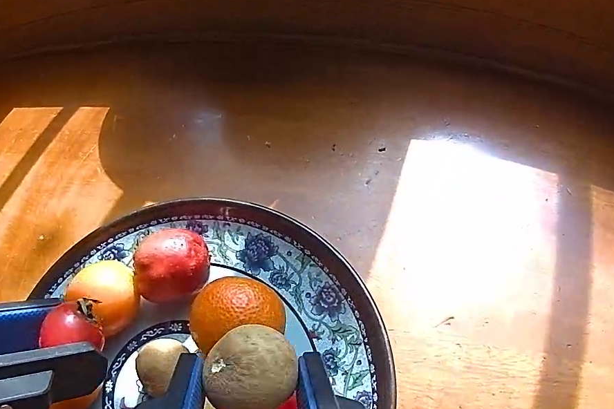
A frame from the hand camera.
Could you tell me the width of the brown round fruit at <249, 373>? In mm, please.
26 mm.

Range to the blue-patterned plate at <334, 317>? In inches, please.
6.6 in.

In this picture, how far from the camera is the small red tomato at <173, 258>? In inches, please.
6.7 in.

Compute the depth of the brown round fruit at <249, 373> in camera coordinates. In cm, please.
10.7 cm.

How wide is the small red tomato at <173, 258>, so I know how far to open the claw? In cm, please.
3.2 cm.

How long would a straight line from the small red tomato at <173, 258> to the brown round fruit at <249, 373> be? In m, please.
0.076 m.

